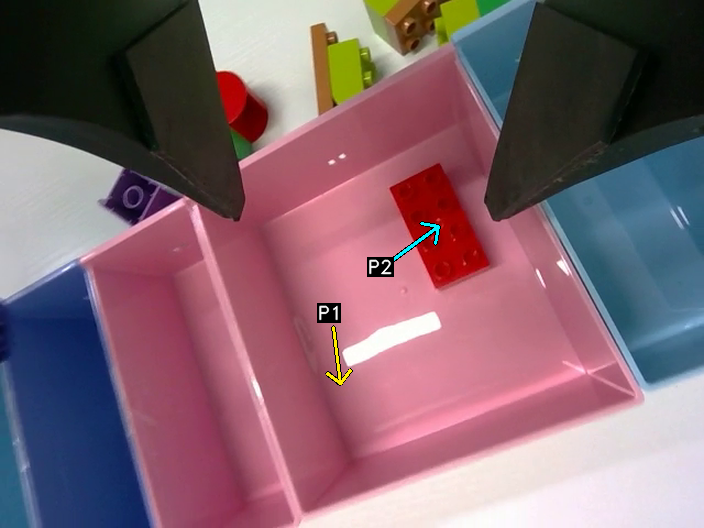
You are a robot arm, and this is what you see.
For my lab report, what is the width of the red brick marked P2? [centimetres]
roughly 3.1 cm
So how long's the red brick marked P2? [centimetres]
roughly 6.4 cm
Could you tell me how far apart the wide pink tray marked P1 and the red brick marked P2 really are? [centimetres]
roughly 10.9 cm
